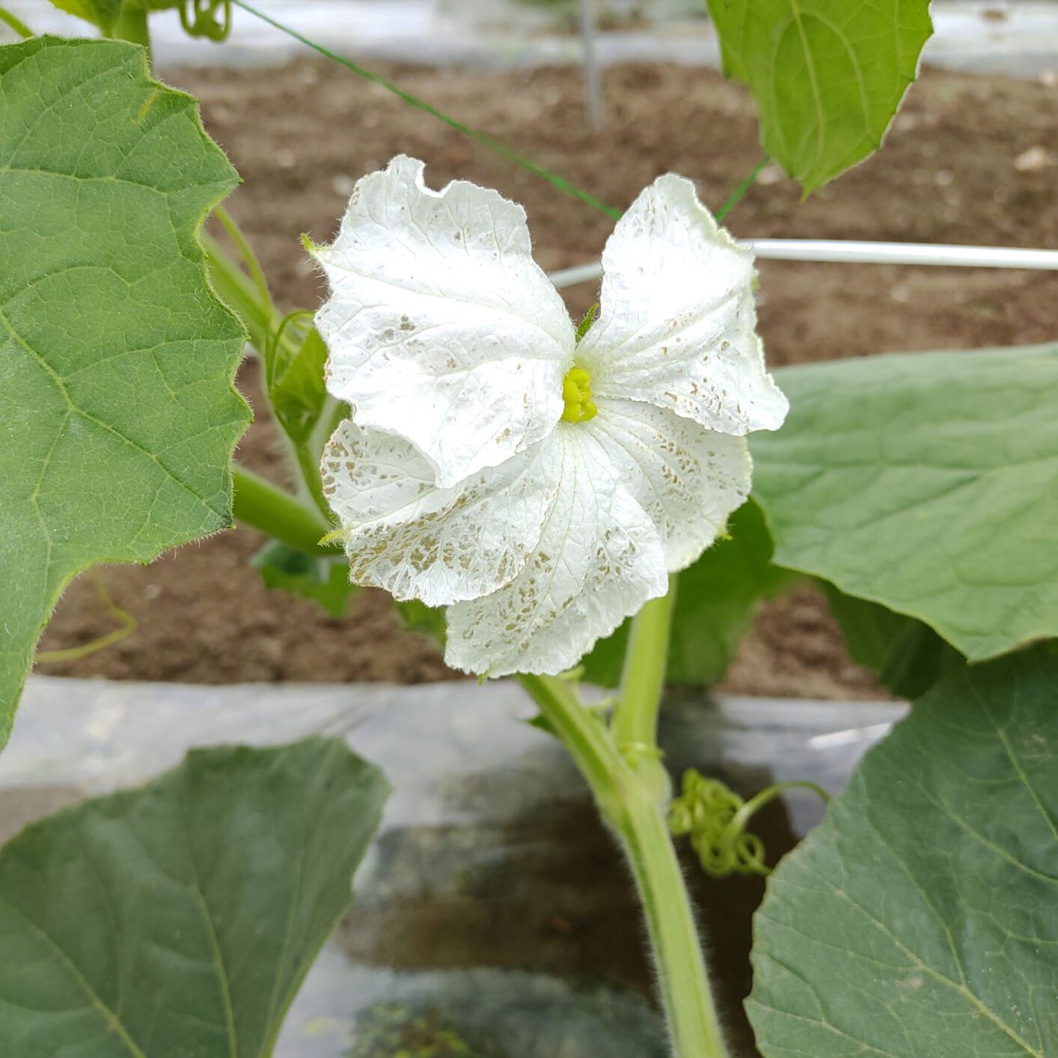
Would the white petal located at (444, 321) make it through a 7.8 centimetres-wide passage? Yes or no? yes
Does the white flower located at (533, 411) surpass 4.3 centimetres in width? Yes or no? yes
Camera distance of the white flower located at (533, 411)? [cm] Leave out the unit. 30.1
